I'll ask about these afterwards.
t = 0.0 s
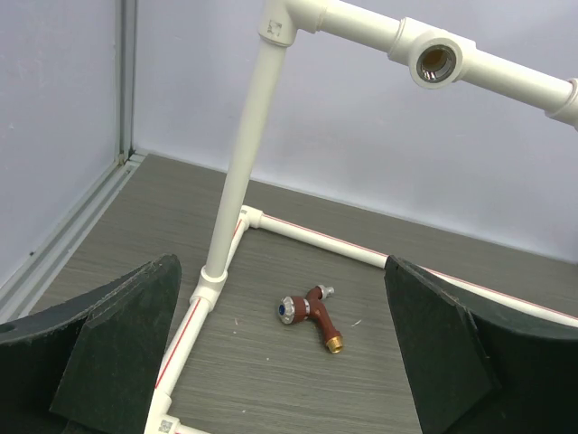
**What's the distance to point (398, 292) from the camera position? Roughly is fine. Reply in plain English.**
About 131 mm from the camera.

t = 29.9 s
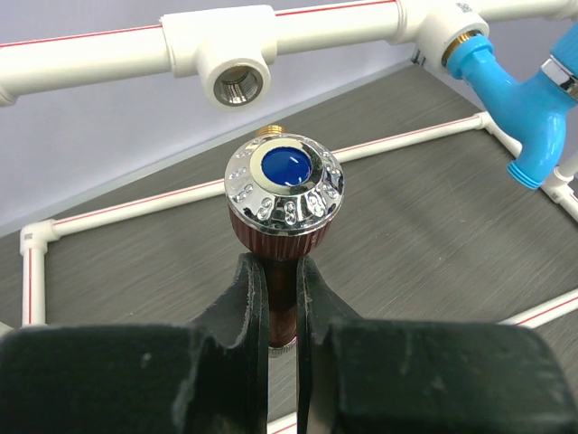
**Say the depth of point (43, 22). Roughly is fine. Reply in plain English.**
420 mm.

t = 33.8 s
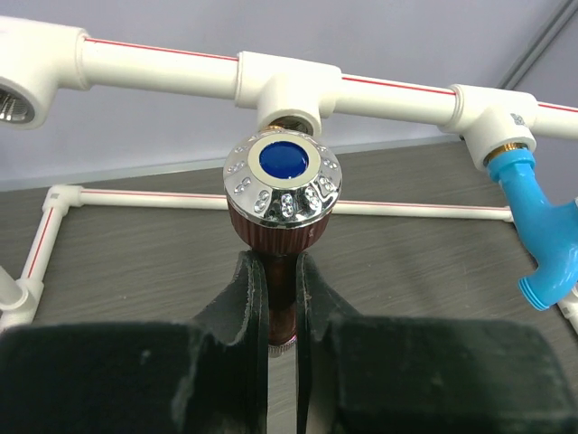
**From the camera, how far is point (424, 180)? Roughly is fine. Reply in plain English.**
About 781 mm.

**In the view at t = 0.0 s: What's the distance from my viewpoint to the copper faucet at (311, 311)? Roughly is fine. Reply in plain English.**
Somewhere near 504 mm.

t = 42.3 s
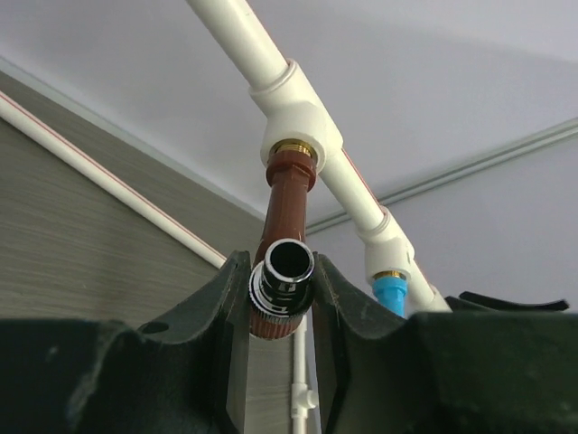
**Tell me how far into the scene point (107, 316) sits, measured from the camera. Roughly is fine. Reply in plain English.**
That's 473 mm.

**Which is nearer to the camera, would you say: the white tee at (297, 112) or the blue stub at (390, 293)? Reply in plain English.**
The white tee is nearer the lens.

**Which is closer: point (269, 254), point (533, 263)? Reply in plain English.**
Closer: point (269, 254)

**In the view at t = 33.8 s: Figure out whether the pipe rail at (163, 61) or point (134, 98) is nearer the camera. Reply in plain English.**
That would be the pipe rail at (163, 61).

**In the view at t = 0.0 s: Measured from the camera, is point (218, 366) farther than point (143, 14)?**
No.

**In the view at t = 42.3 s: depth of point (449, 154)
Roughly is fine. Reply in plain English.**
About 833 mm.

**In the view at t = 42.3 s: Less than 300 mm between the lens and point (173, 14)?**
No.

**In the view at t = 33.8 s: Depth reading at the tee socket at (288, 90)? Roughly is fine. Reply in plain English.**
Maybe 203 mm.

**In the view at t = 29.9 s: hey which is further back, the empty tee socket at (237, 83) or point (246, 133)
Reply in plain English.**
That would be point (246, 133).

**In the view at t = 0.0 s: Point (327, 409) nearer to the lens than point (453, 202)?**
Yes.

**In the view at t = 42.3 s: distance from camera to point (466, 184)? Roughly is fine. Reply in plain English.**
Depth: 874 mm.

